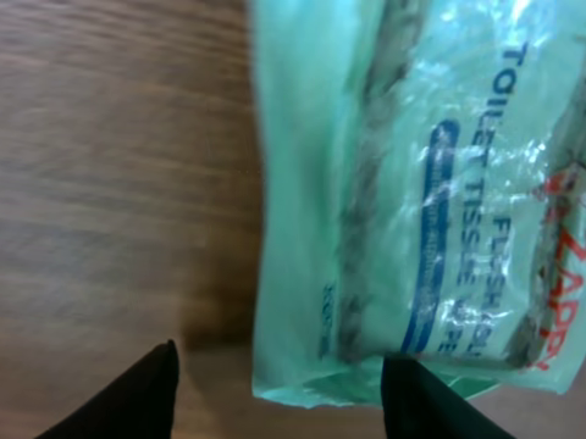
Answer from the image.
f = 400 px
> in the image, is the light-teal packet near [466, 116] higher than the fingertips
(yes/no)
Yes
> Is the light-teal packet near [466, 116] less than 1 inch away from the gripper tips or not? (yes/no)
No
